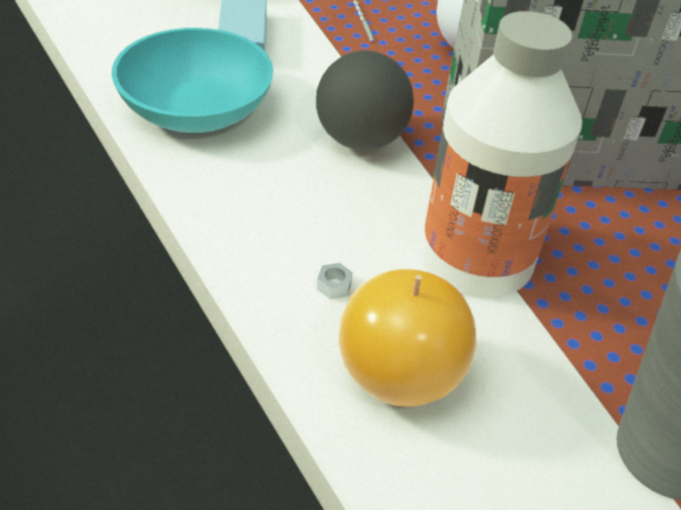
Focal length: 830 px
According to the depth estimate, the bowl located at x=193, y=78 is 52.8cm from the camera.
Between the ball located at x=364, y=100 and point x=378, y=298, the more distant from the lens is the ball located at x=364, y=100.
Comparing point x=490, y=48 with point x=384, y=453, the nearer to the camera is point x=384, y=453.
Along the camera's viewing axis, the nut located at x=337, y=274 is 41.8cm out.
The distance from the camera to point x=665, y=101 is 44.1cm.
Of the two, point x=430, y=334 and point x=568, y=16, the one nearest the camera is point x=430, y=334.
